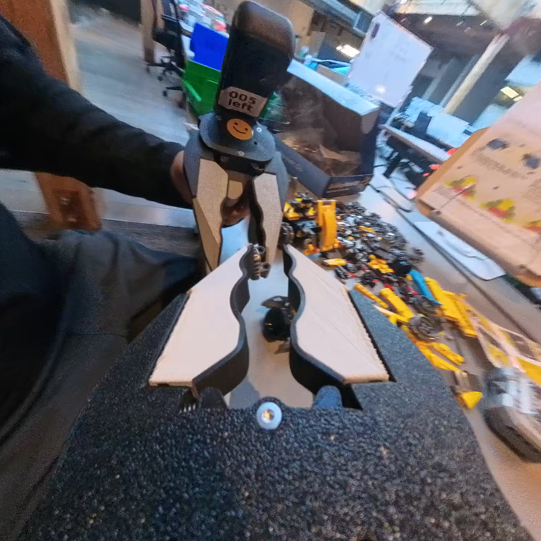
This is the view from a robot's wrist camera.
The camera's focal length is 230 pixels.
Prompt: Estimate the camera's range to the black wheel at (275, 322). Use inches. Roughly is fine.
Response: I'd estimate 9 in.

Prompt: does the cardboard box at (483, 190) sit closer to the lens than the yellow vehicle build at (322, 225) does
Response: No

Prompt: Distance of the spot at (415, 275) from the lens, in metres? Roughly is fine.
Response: It's 0.43 m away.

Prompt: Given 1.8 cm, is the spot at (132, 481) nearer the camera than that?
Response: No

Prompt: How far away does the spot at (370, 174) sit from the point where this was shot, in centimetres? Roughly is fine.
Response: Roughly 63 cm from the viewpoint.

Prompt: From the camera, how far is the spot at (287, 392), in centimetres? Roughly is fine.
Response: About 21 cm.

